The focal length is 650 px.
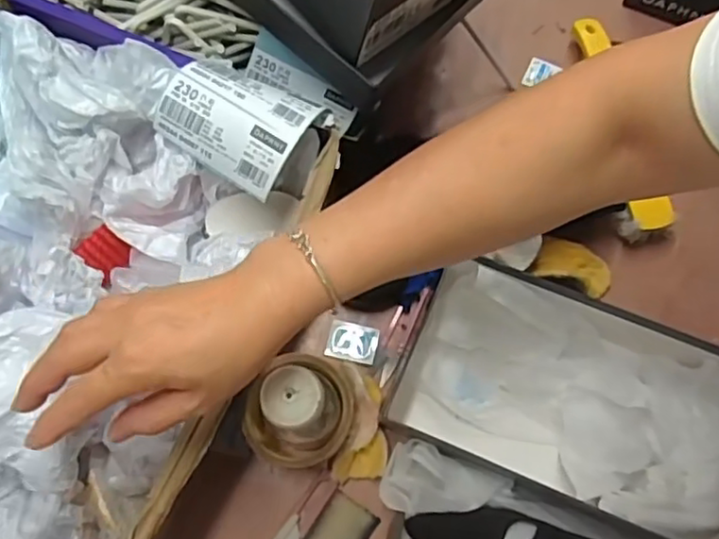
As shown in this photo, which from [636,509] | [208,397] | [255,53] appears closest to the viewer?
[208,397]

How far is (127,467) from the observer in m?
0.453

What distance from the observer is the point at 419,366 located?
0.582m

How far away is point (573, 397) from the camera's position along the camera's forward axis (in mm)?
548

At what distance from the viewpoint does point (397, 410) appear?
0.581 m

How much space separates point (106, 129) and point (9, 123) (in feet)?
0.235

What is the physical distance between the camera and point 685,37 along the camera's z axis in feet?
1.061

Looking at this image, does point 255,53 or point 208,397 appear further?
point 255,53

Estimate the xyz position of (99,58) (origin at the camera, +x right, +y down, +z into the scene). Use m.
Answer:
(-0.212, -0.172, 0.525)

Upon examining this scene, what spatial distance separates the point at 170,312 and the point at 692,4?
2.055 ft

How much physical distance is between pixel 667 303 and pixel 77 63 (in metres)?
0.564

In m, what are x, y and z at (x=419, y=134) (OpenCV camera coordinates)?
(0.059, -0.134, 0.654)

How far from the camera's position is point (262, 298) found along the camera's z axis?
0.346 metres

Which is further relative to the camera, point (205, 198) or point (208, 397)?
point (205, 198)

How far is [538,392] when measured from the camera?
0.572 metres

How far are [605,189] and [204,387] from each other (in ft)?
0.779

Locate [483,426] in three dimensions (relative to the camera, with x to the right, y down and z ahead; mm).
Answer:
(109, 140, 581)

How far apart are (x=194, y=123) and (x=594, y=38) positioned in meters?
0.416

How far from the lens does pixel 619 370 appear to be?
560 mm

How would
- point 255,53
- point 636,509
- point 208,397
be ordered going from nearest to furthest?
1. point 208,397
2. point 636,509
3. point 255,53

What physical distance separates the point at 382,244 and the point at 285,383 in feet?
0.384

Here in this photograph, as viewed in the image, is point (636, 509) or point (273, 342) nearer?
point (273, 342)

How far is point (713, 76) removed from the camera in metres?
0.289
